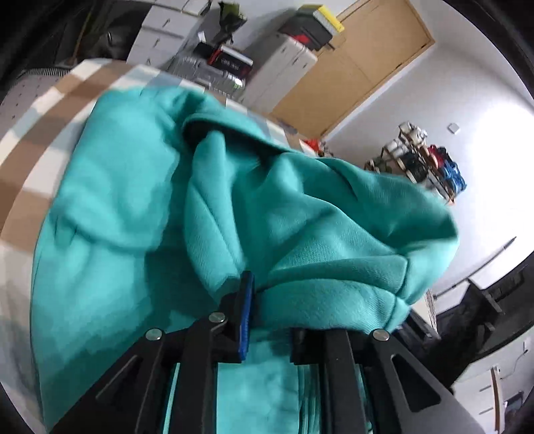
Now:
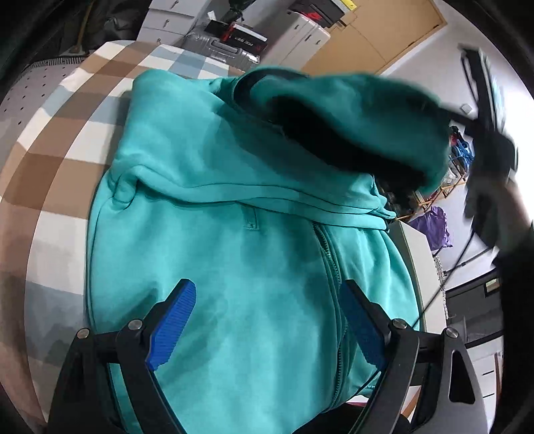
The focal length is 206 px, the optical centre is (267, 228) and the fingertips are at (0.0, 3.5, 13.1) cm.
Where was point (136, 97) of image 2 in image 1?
[88, 125]
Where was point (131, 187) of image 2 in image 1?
[69, 228]
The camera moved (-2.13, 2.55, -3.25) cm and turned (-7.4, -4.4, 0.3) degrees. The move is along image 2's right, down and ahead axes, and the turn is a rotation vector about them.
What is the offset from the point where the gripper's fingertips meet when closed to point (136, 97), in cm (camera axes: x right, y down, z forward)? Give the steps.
Match in image 1: (88, 125)
Lens distortion: too large to triangulate
Depth by eye ~ 14.4 cm
Right of the camera ~ -13.3 cm
Down from the camera ~ -13.3 cm
Offset = (right, down, depth) - fingertips = (-13.3, -13.3, 14.4) - (0.0, 3.5, 13.1) = (-13.3, -16.8, 1.3) cm
Between the fingers? no
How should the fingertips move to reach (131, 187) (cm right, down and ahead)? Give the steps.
Match in image 1: (69, 228)
Lens distortion: too large to triangulate
Depth by eye ~ 14.0 cm
Right of the camera ~ -11.2 cm
Down from the camera ~ -3.4 cm
Offset = (right, down, depth) - fingertips = (-11.2, -3.4, 14.0) - (0.0, 3.5, 13.1) = (-11.2, -6.9, 0.9) cm
Between the fingers? no
